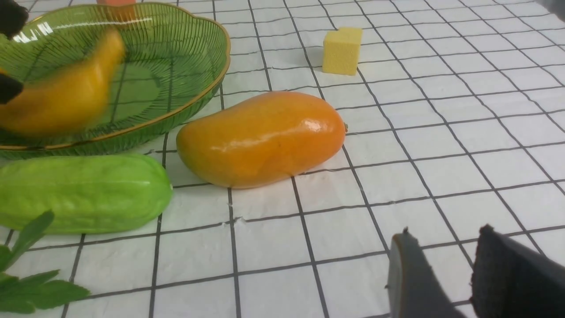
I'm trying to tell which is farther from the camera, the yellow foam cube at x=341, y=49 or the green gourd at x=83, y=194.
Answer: the yellow foam cube
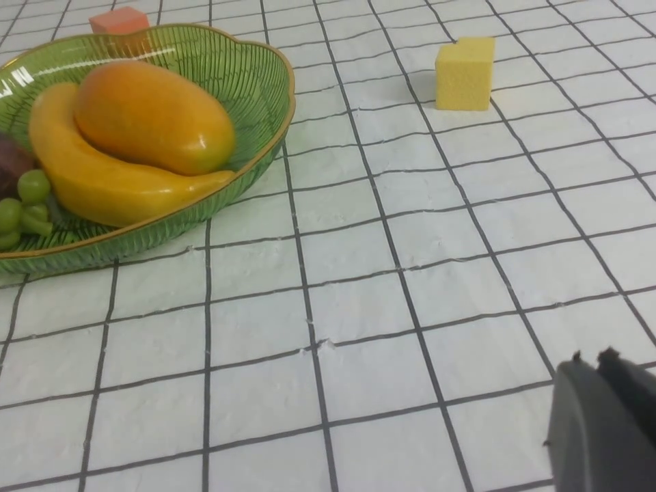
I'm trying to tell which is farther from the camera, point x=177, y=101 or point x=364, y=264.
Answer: point x=177, y=101
